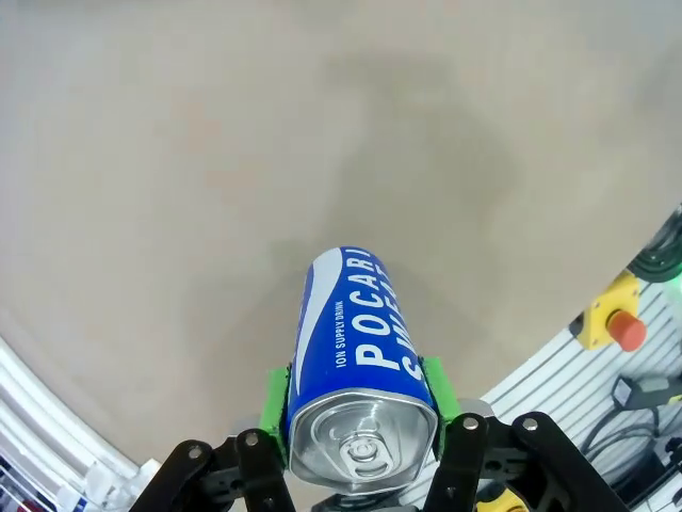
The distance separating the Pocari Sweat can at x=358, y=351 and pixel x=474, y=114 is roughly 0.188 m.
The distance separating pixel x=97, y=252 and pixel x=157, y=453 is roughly 0.215 m.
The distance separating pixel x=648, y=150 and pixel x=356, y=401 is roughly 0.303 m.
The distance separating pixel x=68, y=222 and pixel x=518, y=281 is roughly 0.357 m.
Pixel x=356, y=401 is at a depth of 0.102 m.
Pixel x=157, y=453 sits 0.335 m from the camera.
